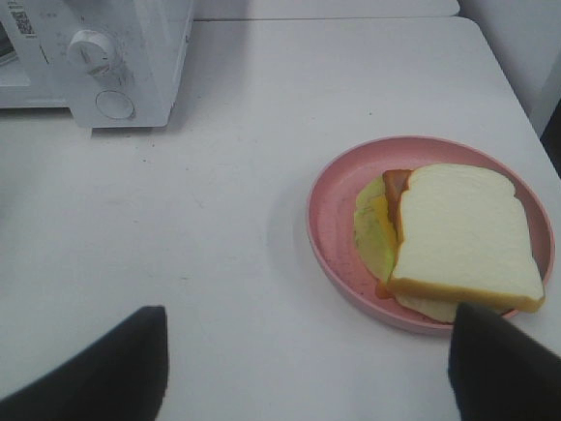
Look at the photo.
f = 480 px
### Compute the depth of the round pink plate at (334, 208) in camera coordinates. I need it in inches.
Around 17.7in.

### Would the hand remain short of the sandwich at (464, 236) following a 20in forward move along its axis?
no

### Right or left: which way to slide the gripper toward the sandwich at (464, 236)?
Right, that's it.

